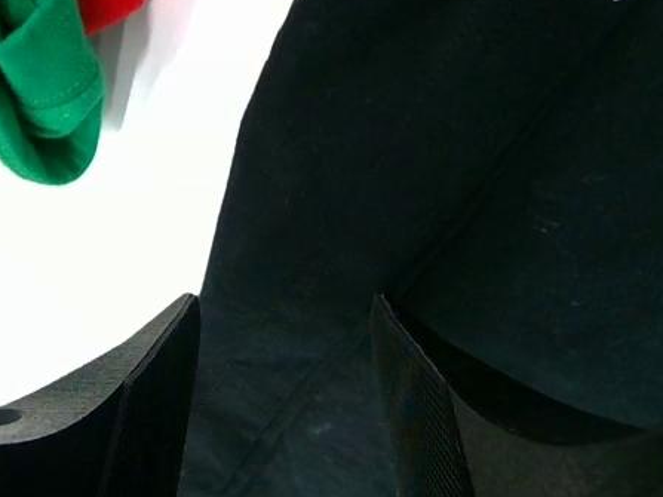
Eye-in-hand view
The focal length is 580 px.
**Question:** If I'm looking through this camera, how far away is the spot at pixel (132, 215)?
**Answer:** About 173 millimeters

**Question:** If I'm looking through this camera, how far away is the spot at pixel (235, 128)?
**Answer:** About 147 millimeters

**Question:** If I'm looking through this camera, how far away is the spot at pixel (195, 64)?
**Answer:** About 143 millimeters

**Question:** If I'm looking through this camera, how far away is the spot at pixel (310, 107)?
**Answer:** About 131 millimeters

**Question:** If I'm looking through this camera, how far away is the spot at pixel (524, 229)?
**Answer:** About 131 millimeters

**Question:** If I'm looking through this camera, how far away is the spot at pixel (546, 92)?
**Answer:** About 116 millimeters

